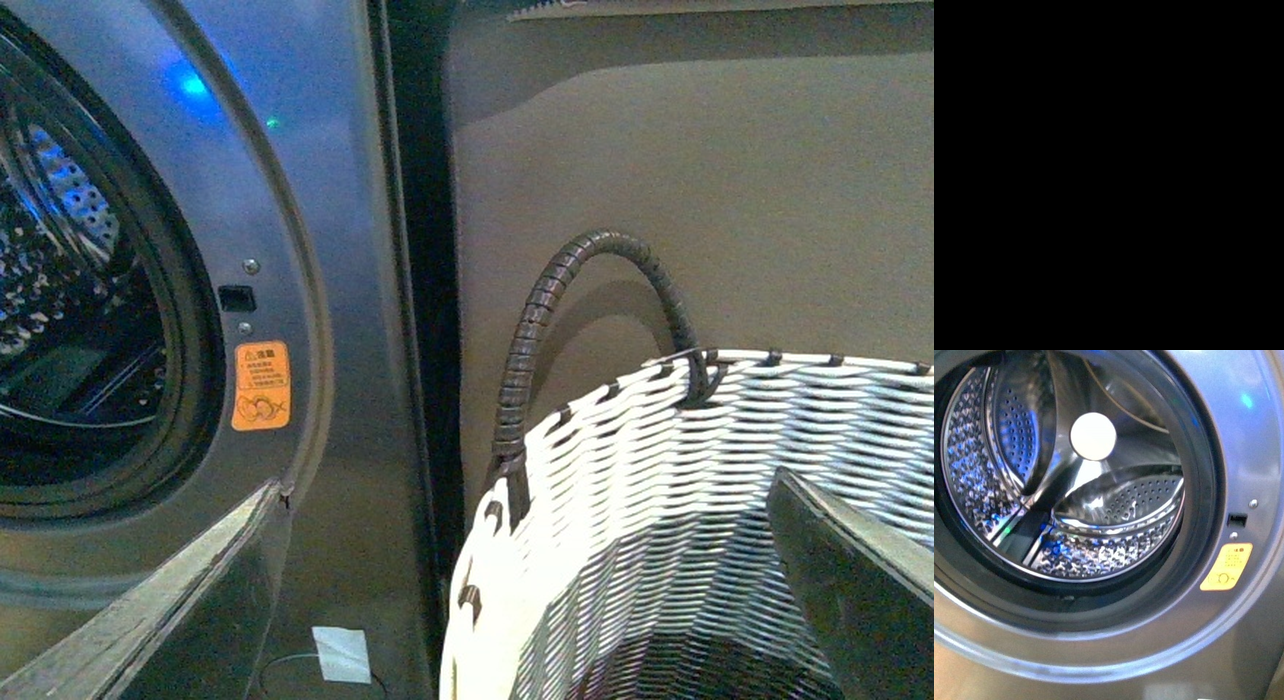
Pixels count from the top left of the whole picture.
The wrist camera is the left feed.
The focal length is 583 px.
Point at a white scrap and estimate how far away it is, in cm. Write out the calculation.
Position in the image: (343, 654)
Edges: (317, 654), (368, 654)
Size in the image = 368 - 317 = 51 px
Real size ≈ 4.1 cm
Distance from the camera = focal length × real size / size in the image = 583 × 4.1 / 51 = 46.9 cm
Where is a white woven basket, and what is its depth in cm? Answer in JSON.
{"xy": [642, 511], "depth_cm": 34.8}
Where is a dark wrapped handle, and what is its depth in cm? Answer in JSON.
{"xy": [538, 303], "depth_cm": 23.0}
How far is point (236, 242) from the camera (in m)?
0.294
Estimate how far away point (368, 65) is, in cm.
25.0
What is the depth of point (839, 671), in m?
0.084
